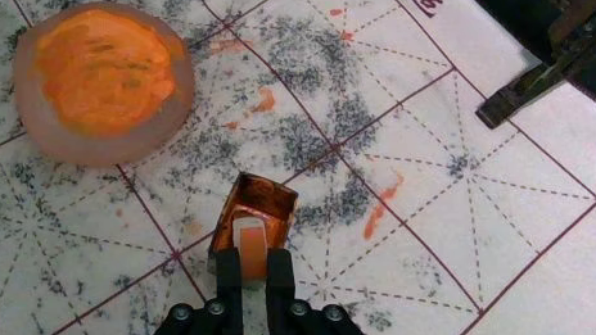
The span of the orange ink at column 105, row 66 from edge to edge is 3.0 inches.
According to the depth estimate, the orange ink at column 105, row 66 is 10.7 inches from the camera.
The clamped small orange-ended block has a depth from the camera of 8.3 inches.
